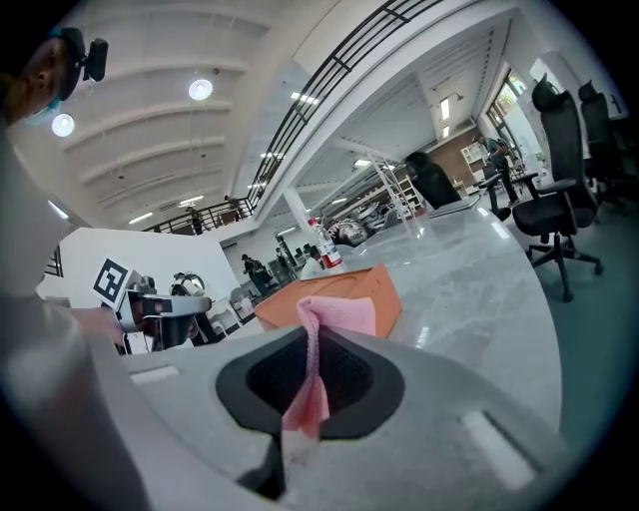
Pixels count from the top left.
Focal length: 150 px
distance from the spot seen at (285, 304) to the surface at (195, 148) in cm? Reply in plain English.

That's roughly 629 centimetres.

how far away is the spot seen at (285, 304) from the camera in this shot
Measure in cm. Reply in plain English.

27 centimetres from the camera.

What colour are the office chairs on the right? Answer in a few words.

Black

What's the distance to the surface at (242, 312) from the camera position in cm? Reply in plain English.

About 284 centimetres.

I'd like to know how much farther the surface at (185, 191) is than the surface at (307, 229) from where the camera is. Measure in cm. Reply in plain English.

86 centimetres more distance.

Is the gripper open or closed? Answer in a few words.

Can't tell for sure

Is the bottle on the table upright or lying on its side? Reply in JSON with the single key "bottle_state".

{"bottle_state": "upright"}

